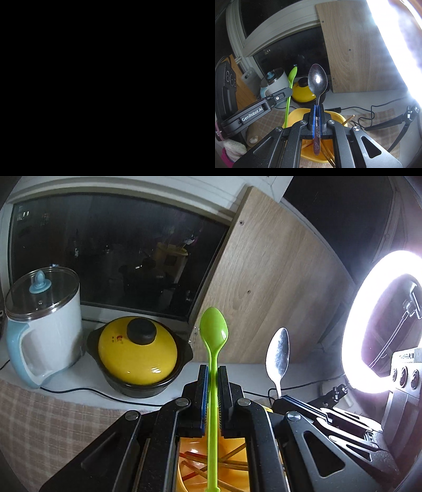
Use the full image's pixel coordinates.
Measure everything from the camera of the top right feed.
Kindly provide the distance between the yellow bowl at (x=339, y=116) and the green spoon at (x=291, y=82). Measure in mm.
127 mm

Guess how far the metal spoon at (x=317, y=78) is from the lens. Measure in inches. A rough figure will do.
5 in

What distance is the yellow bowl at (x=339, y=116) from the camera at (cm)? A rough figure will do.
16 cm

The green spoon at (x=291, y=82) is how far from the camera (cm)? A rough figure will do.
17 cm

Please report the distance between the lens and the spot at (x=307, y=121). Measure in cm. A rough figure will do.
8 cm

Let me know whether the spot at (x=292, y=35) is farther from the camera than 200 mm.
Yes

